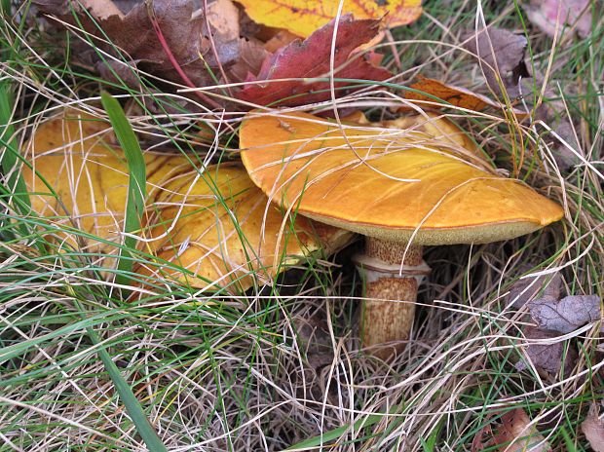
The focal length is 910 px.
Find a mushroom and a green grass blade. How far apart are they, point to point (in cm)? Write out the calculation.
Mushroom: pixel (389, 200), depth ≈ 26.9 cm
Green grass blade: pixel (133, 181), depth ≈ 29.5 cm
Offset across the image ≈ 8.1 cm
Depth offset = 29.5 − 26.9 = 2.6 cm
Distance = √(offset across the image² + depth offset²) = √(8.1² + 2.6²) = 8.5 cm
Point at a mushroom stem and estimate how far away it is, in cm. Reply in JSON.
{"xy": [389, 293], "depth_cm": 32.2}
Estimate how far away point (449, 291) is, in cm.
34.8
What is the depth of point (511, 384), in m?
0.309
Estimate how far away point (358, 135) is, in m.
0.301
